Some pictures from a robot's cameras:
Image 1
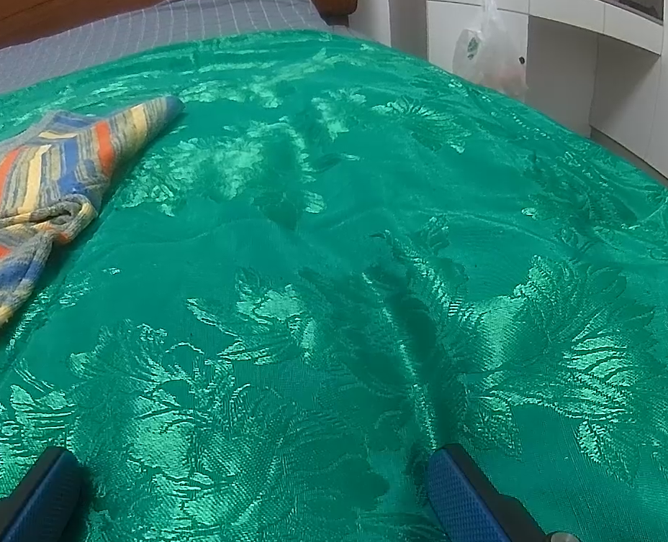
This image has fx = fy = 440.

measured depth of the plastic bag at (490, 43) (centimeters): 133.7
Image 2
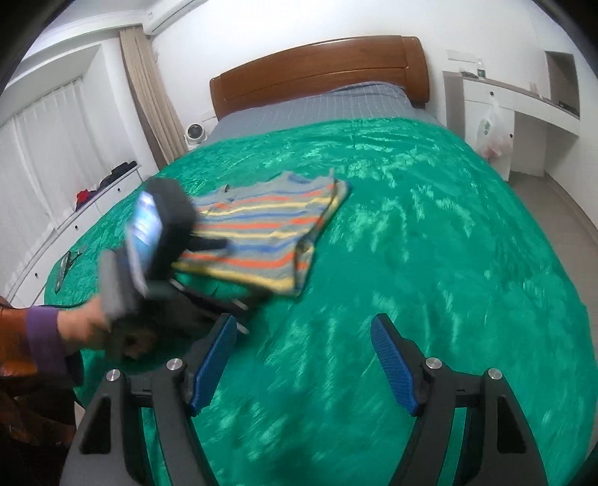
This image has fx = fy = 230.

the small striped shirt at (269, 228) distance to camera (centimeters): 33.1
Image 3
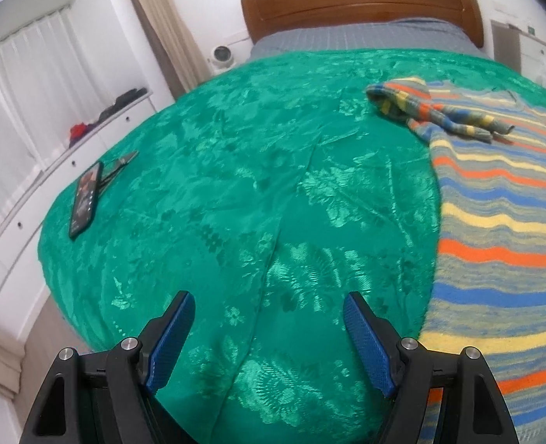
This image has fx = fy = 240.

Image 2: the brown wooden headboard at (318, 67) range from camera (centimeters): 131.4
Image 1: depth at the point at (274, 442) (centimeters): 10.4
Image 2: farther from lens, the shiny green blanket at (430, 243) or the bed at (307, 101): bed
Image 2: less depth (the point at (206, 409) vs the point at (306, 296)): point at (206, 409)
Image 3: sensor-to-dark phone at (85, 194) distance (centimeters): 33.3
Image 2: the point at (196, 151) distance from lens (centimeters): 119.0
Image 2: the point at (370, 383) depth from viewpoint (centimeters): 15.6
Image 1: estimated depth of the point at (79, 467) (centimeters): 9.1
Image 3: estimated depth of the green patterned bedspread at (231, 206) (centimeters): 19.7
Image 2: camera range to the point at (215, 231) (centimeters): 36.9
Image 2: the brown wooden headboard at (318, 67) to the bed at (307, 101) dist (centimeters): 37.3
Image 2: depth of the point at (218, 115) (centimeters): 179.9
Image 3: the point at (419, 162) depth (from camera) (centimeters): 17.2
